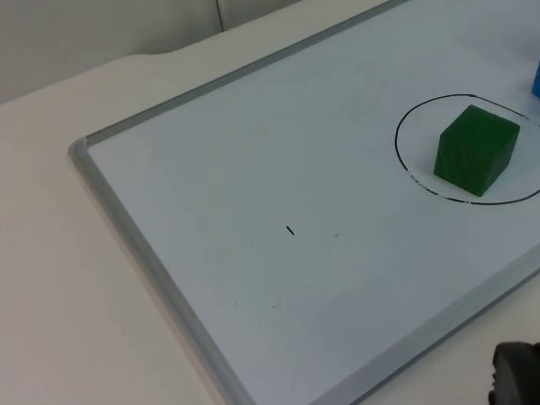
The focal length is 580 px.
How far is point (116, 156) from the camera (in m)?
0.585
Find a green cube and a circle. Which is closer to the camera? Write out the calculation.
Green cube: at (476, 147), depth ≈ 48.2 cm
Circle: at (537, 164), depth ≈ 53.5 cm
Comparison: 48.2 < 53.5
Closer to the camera: green cube
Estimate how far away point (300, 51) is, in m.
0.686
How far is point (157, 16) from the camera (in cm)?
71.6
